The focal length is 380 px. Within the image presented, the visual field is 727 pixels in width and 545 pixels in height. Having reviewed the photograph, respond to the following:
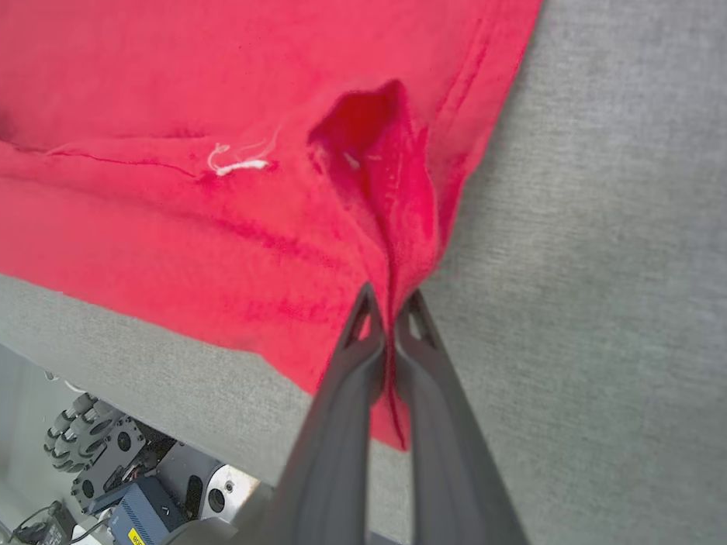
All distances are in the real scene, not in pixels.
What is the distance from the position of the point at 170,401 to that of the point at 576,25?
260 mm

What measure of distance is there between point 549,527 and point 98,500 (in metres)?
0.752

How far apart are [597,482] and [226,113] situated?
212mm

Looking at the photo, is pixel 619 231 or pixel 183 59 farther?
pixel 183 59

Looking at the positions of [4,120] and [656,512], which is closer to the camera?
[656,512]

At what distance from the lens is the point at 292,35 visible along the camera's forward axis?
0.158m

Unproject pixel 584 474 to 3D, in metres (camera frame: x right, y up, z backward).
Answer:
(0.080, -0.074, -0.132)

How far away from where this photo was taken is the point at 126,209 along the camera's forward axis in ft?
0.643

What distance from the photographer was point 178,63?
0.593 ft

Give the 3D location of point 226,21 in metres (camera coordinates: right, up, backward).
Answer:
(-0.061, 0.113, -0.170)

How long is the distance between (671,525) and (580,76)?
160 millimetres

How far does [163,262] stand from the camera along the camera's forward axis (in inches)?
7.47

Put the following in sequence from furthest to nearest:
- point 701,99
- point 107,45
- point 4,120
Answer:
point 4,120 → point 107,45 → point 701,99

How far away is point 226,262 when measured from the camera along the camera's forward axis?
0.577 feet

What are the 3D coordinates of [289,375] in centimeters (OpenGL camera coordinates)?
(-3.3, -4.6, -17.2)

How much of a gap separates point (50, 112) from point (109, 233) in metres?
0.092

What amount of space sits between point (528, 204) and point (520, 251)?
1.7 centimetres

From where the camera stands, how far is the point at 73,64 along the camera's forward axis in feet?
0.692

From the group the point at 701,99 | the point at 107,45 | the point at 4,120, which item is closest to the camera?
the point at 701,99

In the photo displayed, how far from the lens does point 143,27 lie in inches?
7.43

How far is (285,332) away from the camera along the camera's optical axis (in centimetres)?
16.7

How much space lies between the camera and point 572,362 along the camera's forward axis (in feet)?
0.426

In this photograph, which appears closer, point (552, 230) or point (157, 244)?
point (552, 230)
